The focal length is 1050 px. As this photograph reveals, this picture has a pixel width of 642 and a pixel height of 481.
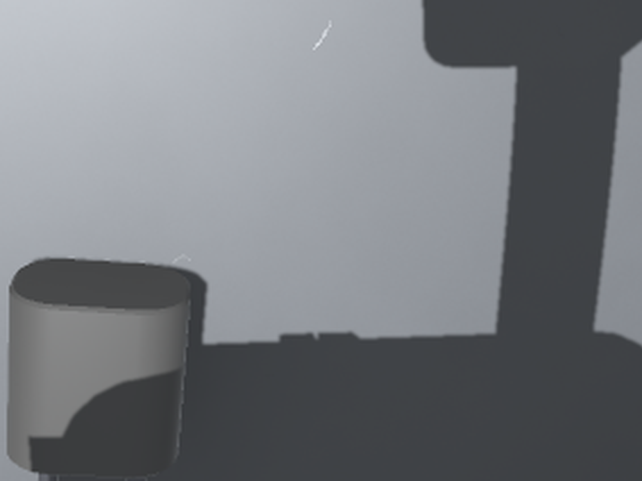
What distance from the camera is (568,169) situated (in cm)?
23.1

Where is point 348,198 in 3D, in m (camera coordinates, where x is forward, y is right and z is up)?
(0.228, 0.006, 0.009)

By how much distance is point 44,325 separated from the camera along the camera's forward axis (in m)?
0.202

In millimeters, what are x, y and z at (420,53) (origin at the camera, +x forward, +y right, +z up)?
(219, 21, 39)

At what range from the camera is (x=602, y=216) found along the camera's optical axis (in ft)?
0.775

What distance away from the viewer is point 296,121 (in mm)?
220

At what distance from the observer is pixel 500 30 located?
0.219 metres

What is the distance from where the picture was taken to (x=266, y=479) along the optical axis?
250mm

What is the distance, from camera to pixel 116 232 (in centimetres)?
22.4

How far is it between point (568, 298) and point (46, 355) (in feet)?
0.383

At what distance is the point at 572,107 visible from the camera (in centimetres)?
22.7

